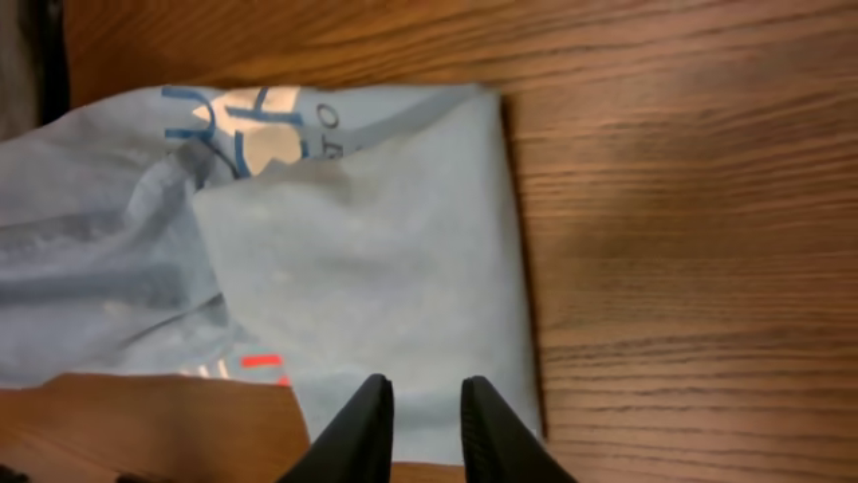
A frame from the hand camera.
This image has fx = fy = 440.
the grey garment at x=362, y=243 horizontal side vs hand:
left
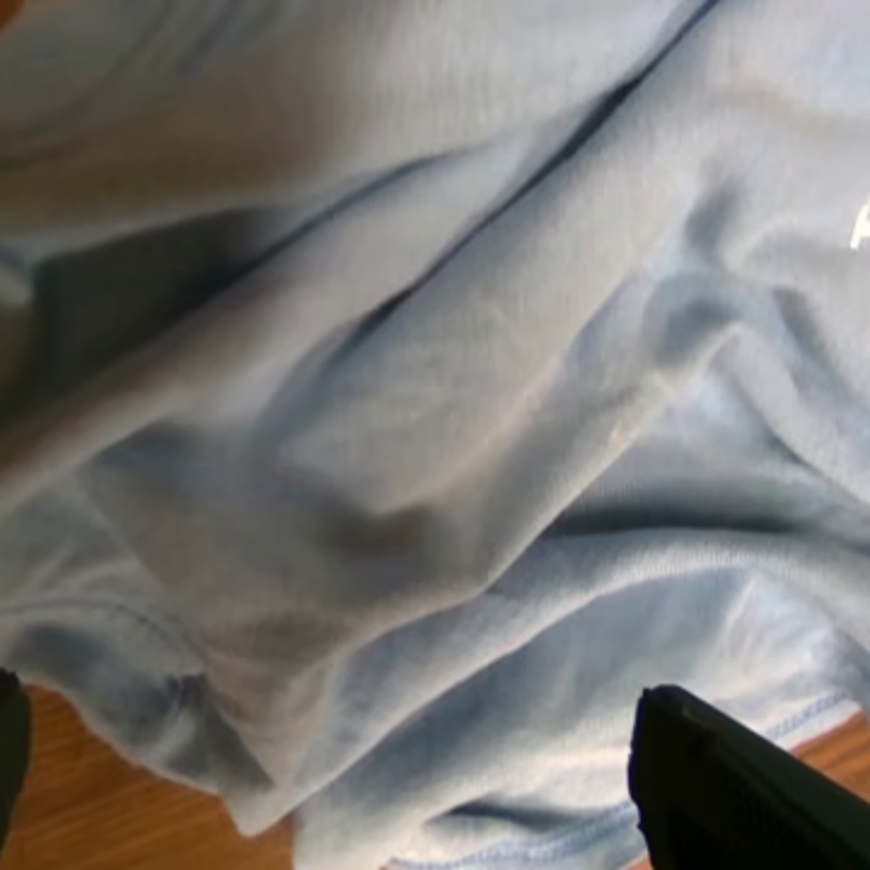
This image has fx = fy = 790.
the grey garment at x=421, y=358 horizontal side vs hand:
right
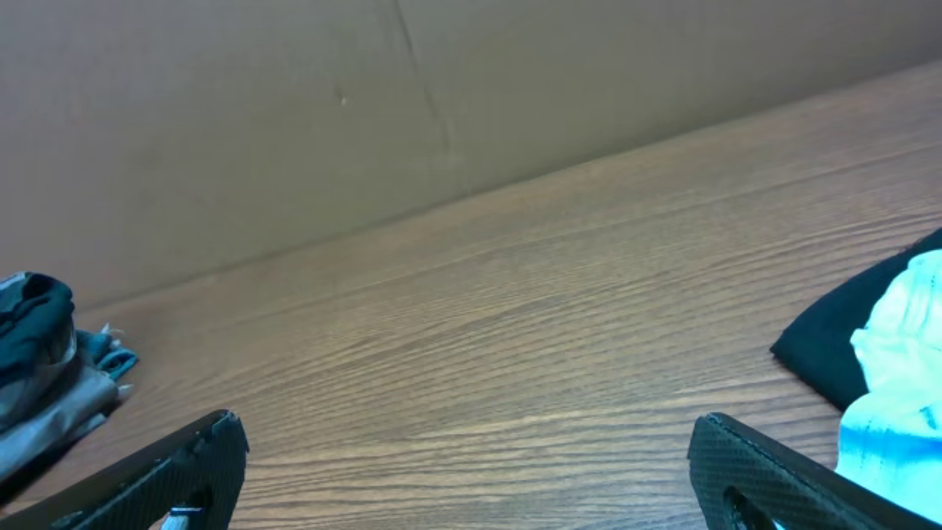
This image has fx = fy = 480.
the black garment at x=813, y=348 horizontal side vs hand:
right
